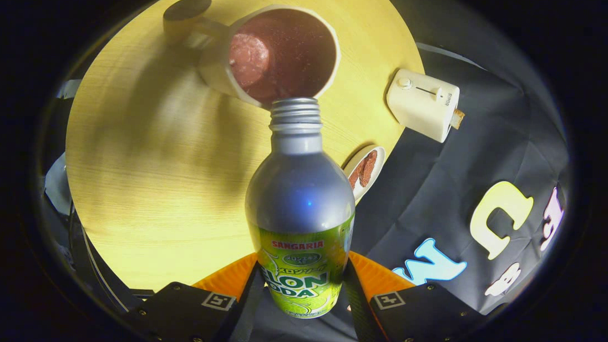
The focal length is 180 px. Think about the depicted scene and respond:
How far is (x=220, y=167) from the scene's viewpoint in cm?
26.2

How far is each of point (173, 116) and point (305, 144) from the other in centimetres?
20.3

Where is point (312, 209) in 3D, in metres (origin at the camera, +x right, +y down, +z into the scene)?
(0.004, 0.020, 0.080)

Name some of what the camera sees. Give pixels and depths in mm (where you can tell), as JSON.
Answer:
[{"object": "table", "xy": [127, 195]}, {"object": "orange coaster", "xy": [372, 273], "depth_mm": 95}, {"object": "small white dish", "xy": [364, 169], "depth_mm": 491}, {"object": "bottle", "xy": [300, 195], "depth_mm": 81}, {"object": "cream toaster", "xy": [423, 104], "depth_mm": 331}, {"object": "cream cup", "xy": [272, 57]}]

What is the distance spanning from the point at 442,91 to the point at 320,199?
45.1cm

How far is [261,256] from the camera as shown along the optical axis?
9.8 cm

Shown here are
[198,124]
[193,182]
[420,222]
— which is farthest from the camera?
[420,222]

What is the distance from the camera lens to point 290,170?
0.085m

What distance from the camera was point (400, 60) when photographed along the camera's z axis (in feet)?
1.193

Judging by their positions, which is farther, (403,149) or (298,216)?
(403,149)

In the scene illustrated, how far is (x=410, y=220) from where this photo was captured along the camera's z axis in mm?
585

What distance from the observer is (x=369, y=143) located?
1.545 feet

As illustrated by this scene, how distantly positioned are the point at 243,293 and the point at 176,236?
288mm

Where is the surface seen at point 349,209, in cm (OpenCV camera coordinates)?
(2.4, 2.3, 9.1)

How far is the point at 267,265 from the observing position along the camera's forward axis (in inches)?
3.78

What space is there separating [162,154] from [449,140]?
0.830 m

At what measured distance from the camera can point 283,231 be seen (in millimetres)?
81

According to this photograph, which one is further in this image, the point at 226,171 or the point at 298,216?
the point at 226,171
